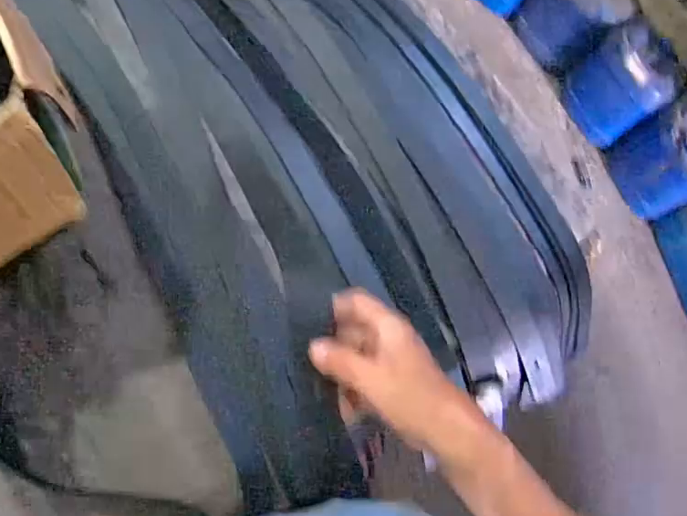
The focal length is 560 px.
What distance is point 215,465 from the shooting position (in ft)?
1.762

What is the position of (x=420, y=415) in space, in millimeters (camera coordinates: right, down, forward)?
(55, 104, 371)

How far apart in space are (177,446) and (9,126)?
14.25 inches

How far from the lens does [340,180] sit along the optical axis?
63.9 cm

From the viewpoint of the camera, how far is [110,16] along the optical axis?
0.641 m

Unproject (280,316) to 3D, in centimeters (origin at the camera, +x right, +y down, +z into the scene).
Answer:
(-6.6, 6.1, 58.8)

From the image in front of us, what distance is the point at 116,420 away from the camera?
54.0cm

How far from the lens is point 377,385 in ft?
1.240

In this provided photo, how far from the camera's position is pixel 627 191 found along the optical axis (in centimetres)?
168.4

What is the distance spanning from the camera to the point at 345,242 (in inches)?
24.45

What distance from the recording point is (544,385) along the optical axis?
2.198 feet

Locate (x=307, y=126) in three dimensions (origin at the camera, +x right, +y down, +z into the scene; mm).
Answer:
(-37, -152, 646)

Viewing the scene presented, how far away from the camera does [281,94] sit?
650 millimetres
